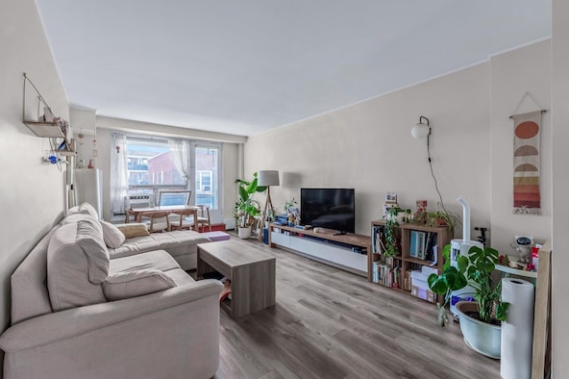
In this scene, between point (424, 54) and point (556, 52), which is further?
point (424, 54)

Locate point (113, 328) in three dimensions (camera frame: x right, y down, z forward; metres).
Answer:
(-0.84, 0.68, 1.21)

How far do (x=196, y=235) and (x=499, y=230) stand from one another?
345cm

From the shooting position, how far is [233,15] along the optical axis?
5.56 feet

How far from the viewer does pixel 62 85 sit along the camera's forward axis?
2830 millimetres

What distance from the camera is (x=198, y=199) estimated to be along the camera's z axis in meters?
5.84

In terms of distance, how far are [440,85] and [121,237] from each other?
13.4 ft

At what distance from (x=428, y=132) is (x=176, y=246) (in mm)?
3318

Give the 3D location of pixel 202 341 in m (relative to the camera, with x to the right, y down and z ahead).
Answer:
(-0.49, 0.90, 1.47)

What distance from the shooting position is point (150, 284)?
4.65 feet

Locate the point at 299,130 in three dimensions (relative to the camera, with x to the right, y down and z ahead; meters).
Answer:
(0.27, -1.10, 4.58)

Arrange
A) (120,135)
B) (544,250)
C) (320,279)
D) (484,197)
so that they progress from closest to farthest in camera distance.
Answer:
1. (544,250)
2. (484,197)
3. (320,279)
4. (120,135)

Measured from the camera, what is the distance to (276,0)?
1561mm

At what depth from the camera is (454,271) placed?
6.30 feet

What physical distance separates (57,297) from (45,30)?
194 centimetres

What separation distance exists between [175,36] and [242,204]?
386cm

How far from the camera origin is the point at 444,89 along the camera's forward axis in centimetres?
272

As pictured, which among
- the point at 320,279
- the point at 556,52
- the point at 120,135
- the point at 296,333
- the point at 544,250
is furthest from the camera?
the point at 120,135

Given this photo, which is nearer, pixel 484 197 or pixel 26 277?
pixel 26 277

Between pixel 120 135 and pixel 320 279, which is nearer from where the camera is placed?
pixel 320 279

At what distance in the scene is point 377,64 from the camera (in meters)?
2.44

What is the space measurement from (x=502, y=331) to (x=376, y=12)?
2.25m

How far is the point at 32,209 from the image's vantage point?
1491 millimetres
